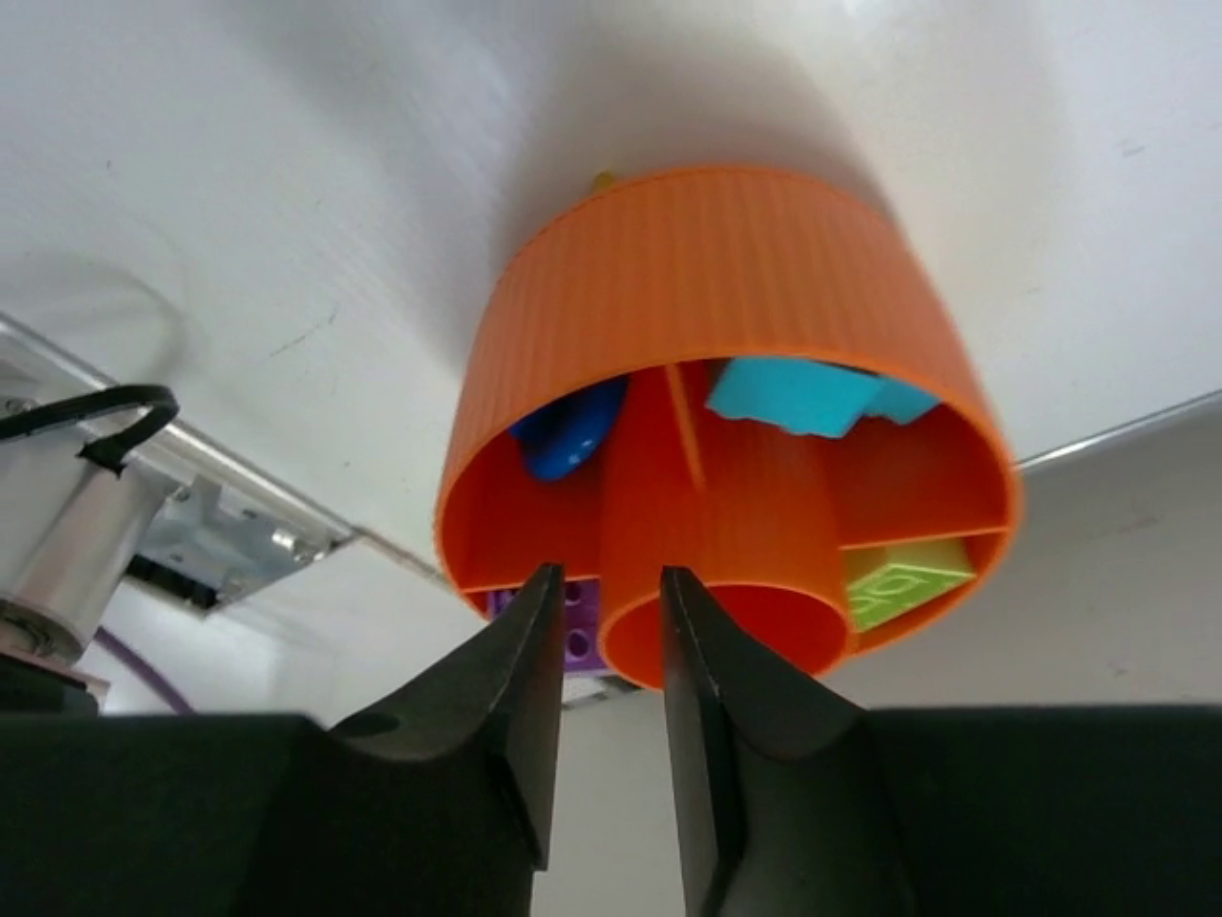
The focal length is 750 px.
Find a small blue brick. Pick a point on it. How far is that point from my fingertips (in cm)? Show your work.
Where the fingertips would meet: at (610, 577), depth ≈ 14.9 cm
Small blue brick: at (799, 396), depth ≈ 15.7 cm
Ahead = object depth − fingertip depth = 15.7 − 14.9 = 0.8 cm
Right of the fingertips ≈ 3.9 cm
Down from the fingertips ≈ -3.6 cm
Distance = √(ahead² + right² + down²) = √(0.8² + 3.9² + (-3.6)²) = 5.4 cm
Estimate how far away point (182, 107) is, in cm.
19.8
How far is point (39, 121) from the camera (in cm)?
20.2
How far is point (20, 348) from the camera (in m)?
0.260
